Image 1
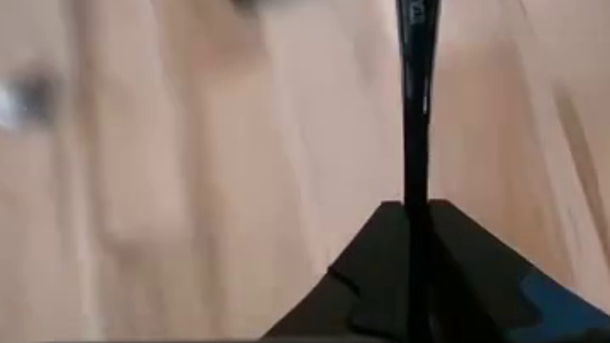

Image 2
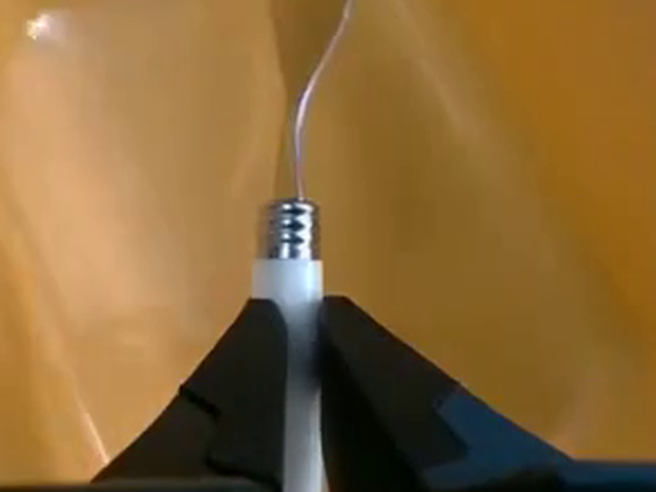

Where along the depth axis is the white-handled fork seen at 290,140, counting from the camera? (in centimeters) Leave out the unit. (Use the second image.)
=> 16.6
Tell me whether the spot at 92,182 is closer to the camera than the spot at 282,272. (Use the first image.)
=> no
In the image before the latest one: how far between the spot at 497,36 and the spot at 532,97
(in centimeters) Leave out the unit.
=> 2.3
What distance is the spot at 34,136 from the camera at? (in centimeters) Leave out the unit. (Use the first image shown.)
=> 23.9
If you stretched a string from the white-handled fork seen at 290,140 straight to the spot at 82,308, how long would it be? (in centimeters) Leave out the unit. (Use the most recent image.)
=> 6.2
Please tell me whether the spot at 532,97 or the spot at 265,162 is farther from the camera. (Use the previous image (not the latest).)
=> spot at 265,162
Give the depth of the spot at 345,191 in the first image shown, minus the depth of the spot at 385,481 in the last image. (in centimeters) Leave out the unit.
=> 11.2
